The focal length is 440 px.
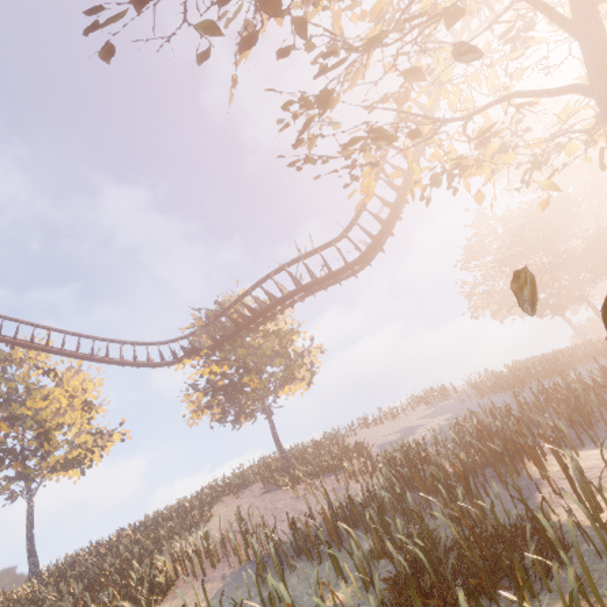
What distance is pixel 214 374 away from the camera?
981 inches

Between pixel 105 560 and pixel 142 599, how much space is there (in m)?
9.61

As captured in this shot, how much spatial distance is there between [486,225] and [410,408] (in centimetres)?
2582

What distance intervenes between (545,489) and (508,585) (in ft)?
12.5

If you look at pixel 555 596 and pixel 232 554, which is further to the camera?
pixel 232 554

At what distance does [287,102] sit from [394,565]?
8675 mm

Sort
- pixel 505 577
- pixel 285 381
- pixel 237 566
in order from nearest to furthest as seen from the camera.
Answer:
1. pixel 505 577
2. pixel 237 566
3. pixel 285 381

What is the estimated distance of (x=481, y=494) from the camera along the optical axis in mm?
10222

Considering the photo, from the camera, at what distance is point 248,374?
24.6 meters

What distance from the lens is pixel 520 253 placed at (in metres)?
34.6

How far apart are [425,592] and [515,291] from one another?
5382 mm

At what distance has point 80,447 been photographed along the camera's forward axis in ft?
84.1

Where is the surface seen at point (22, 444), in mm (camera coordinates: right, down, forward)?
(-15444, 7635, 23454)

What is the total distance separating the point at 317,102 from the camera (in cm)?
746

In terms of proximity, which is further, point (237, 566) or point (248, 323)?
point (248, 323)

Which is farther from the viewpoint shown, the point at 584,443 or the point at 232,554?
the point at 232,554

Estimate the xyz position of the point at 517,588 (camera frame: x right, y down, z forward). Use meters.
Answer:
(2.82, 3.76, 6.22)

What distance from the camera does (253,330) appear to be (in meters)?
24.9

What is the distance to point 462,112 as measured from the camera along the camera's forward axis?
36.6ft

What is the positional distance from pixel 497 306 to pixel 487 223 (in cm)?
1078

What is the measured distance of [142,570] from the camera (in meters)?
15.0

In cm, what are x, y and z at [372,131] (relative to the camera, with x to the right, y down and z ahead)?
(115, -298, 738)

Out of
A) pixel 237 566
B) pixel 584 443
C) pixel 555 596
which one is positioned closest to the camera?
pixel 555 596
